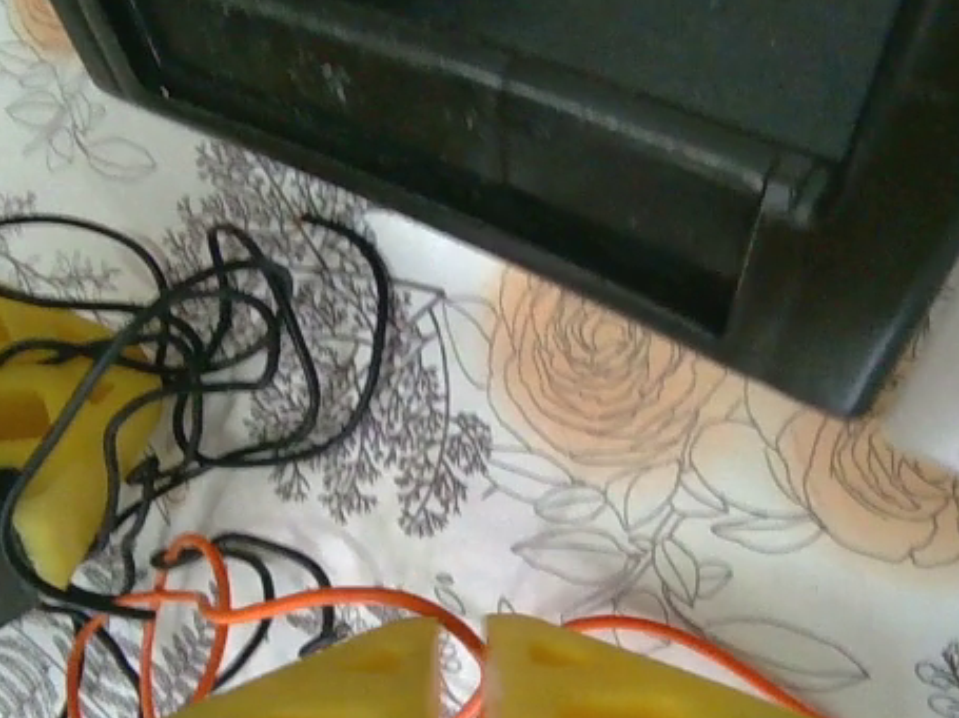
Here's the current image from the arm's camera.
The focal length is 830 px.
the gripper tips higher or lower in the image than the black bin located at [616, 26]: Lower
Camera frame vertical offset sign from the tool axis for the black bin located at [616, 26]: Up
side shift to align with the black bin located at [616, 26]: 2.3 cm to the right
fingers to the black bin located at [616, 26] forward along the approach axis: 6.0 cm
